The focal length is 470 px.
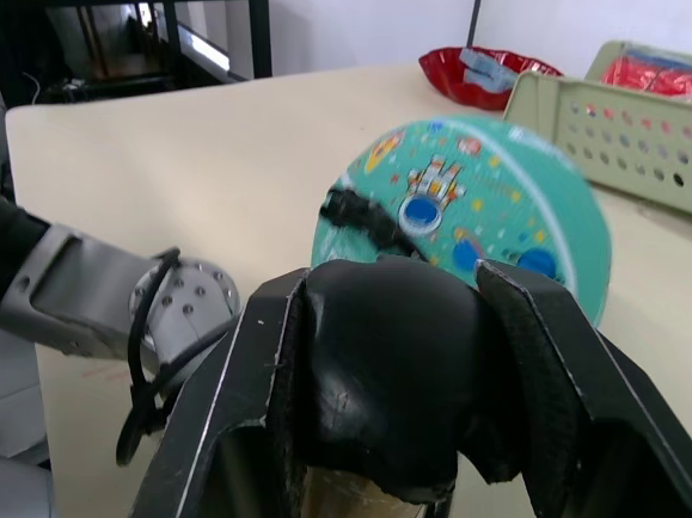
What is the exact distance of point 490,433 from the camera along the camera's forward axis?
2.64 inches

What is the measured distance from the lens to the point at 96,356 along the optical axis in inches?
10.76

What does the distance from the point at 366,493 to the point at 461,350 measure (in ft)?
0.09

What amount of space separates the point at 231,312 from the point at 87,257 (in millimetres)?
84

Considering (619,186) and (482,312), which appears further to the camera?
(619,186)

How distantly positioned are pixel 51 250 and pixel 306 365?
0.762ft

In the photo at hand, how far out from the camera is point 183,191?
48.8cm

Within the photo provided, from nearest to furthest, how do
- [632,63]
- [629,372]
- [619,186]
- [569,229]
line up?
[629,372] → [569,229] → [619,186] → [632,63]

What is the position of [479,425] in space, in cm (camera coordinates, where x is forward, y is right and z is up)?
(6.7, 1.9, -2.4)

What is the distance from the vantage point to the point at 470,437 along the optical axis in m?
0.07

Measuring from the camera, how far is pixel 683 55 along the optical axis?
58.6cm

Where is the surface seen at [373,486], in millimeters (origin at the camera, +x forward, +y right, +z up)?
(71, 4, -34)

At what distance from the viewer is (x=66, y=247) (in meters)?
0.25

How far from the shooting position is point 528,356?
0.07 meters

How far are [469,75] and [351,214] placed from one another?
2.065ft

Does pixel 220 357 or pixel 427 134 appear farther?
pixel 427 134

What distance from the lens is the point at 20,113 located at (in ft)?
2.10

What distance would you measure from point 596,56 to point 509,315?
725mm

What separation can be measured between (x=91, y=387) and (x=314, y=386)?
28.6 centimetres

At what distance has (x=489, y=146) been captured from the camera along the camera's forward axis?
237 mm

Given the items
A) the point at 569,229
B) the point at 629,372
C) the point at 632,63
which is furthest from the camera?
the point at 632,63

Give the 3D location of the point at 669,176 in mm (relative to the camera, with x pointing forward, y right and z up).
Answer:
(458, 324, 83)

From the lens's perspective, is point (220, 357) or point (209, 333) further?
point (209, 333)
